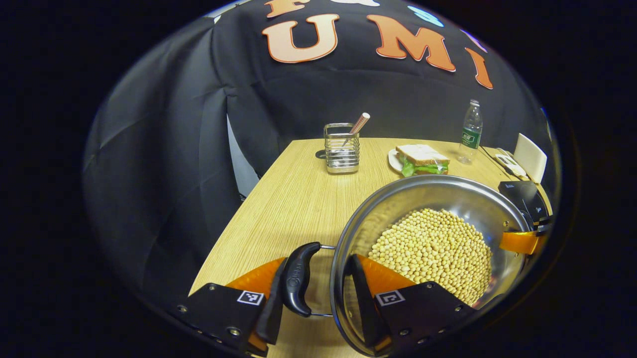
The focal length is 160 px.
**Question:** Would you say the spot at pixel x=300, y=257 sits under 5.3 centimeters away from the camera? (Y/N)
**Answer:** N.

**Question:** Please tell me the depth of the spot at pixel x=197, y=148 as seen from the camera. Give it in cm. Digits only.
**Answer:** 46.2

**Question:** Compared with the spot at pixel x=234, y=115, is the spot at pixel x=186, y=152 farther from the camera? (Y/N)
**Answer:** N.

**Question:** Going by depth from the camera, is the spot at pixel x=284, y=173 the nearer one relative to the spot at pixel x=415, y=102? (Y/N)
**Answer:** Y.

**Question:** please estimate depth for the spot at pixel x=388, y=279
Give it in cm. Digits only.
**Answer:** 8.2

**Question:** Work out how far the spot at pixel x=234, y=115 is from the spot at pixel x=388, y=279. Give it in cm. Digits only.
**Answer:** 75.3

